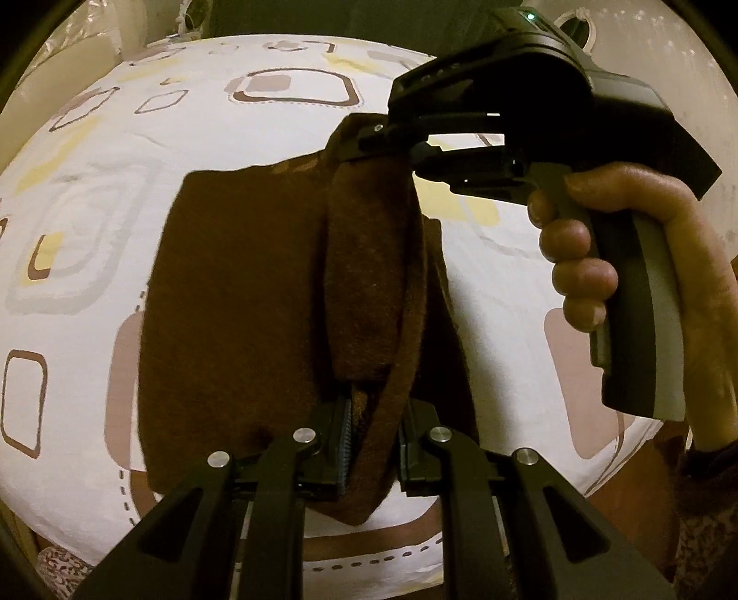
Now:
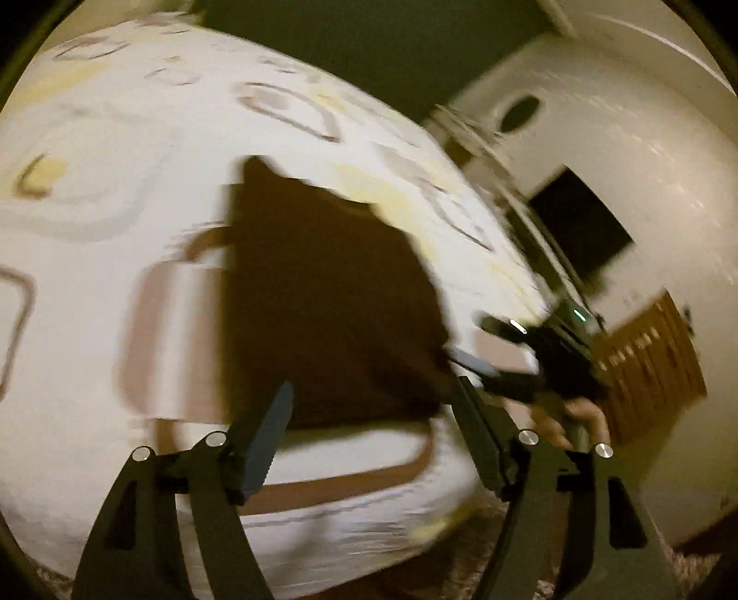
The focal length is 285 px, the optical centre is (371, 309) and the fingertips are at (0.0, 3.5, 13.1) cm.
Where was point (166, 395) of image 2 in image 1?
[135, 449]
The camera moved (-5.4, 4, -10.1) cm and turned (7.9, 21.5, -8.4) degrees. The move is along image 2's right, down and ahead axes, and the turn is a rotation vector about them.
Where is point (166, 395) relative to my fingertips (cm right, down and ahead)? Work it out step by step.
Match in image 1: (135, 449)
Lens distortion: too large to triangulate
Depth ~ 12.9 cm
Right of the camera ~ -12.0 cm
Down from the camera ~ 5.0 cm
Offset = (right, down, depth) - fingertips = (-12.0, 5.0, 12.9) - (0.0, 3.5, 13.1) = (-12.0, 1.5, -0.2) cm
Between the fingers? no
